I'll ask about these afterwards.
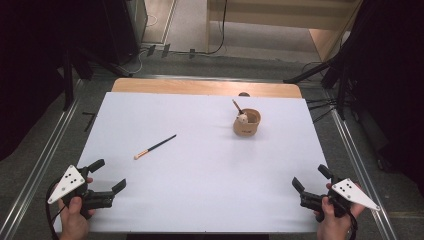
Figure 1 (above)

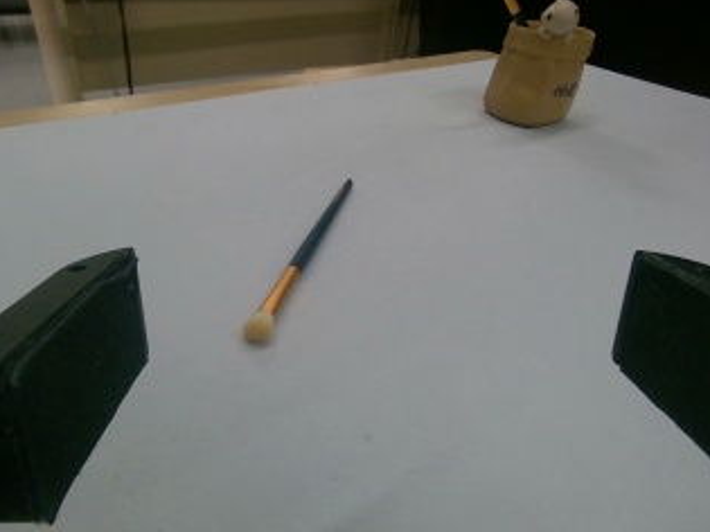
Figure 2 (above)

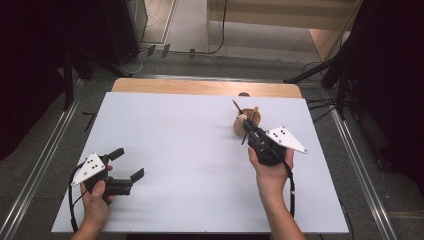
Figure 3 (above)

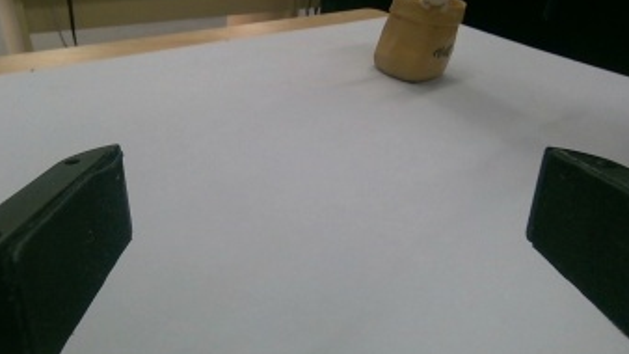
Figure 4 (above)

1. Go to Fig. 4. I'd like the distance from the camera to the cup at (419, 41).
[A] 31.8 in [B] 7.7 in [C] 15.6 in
C
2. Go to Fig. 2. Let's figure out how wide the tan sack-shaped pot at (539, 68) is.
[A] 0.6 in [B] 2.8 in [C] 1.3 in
B
